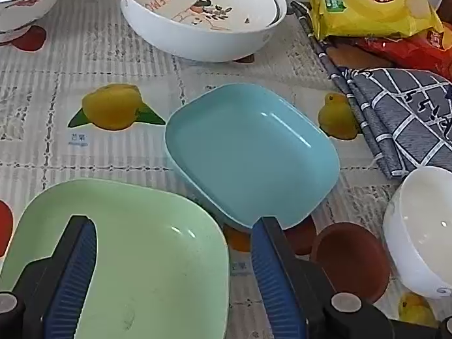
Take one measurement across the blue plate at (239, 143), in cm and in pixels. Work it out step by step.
True size ≈ 14.2 cm
Edge pixels: (199, 97), (309, 214)
Size in pixels = √((309 − 199)² + (214 − 97)²) = 161 px
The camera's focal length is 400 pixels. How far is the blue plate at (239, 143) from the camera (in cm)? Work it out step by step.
Depth = focal length × true size / size in pixels = 400 × 14.2 / 161 = 35.3 cm
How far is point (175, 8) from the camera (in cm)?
48.7
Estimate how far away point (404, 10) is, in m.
0.45
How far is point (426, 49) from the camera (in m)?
0.47
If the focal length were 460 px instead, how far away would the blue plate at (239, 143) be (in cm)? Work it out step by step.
Depth = focal length × true size / size in pixels = 460 × 14.2 / 161 = 40.6 cm
